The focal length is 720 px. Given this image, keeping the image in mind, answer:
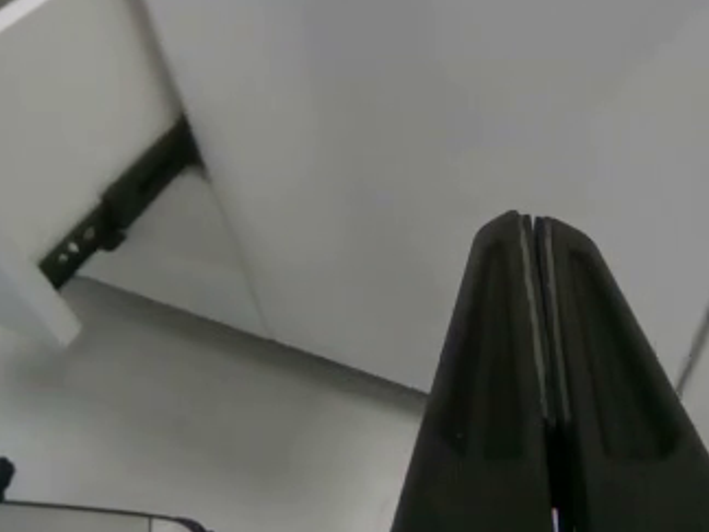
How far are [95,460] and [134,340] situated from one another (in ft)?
0.480

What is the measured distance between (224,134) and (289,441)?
1.207ft

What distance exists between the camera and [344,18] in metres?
0.415

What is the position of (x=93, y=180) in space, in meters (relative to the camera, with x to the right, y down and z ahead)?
(-0.169, -0.056, 0.511)

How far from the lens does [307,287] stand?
65.1 cm

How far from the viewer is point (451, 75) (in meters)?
0.410

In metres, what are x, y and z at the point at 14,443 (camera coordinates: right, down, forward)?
(-0.348, 0.185, 0.819)

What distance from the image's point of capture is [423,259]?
549 millimetres

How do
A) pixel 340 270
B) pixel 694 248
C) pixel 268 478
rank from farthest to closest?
pixel 268 478 → pixel 340 270 → pixel 694 248

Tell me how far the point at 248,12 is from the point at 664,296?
322 millimetres

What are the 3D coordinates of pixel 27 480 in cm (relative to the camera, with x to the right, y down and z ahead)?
(-32.4, 21.7, 79.0)

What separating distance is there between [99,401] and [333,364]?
0.253m

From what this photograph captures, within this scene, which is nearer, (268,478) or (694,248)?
(694,248)

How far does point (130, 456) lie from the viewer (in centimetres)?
79.2

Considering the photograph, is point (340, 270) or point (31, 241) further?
point (340, 270)

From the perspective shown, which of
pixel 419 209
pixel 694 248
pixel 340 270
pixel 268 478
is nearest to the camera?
pixel 694 248

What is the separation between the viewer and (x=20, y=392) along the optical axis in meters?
0.858

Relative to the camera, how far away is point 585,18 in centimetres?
34.6

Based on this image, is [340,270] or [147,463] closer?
[340,270]

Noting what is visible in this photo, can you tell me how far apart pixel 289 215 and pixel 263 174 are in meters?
0.042

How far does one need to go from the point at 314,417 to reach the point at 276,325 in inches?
5.05

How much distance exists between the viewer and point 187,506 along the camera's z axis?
0.755 meters

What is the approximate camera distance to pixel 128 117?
52.2 cm
